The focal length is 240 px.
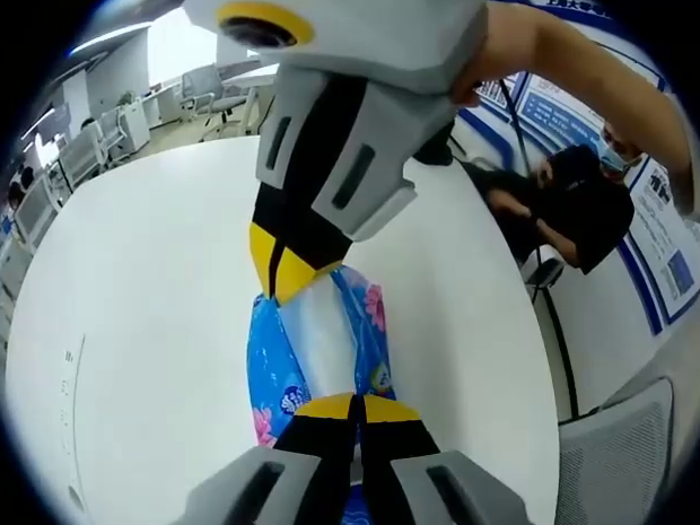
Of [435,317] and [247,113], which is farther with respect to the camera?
[247,113]

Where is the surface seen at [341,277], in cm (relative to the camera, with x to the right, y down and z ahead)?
(-0.5, 0.9, 14.7)

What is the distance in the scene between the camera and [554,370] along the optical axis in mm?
920

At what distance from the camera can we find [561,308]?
3.433ft

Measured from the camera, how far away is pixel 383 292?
22.3cm

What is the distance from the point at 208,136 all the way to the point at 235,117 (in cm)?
40.2

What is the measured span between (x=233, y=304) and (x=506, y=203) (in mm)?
837

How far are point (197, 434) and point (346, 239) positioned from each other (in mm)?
189

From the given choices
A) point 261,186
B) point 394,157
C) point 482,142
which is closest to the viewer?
point 394,157

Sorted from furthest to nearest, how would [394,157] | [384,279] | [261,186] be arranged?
[384,279]
[261,186]
[394,157]

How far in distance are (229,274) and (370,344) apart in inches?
6.44

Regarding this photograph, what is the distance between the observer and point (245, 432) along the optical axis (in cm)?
13.2

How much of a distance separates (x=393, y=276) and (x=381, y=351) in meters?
0.115

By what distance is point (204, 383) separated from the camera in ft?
0.494

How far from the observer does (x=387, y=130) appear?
0.233 feet

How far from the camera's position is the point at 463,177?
0.403 m

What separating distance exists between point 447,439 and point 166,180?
544 millimetres

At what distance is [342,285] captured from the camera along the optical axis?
0.471 ft

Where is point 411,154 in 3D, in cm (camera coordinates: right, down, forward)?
(2.0, -3.7, 7.3)

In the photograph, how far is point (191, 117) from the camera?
260.4 cm

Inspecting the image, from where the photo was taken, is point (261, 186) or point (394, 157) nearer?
point (394, 157)

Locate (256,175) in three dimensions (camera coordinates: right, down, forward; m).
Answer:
(-0.047, -0.044, 0.108)

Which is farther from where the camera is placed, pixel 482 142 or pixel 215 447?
pixel 482 142
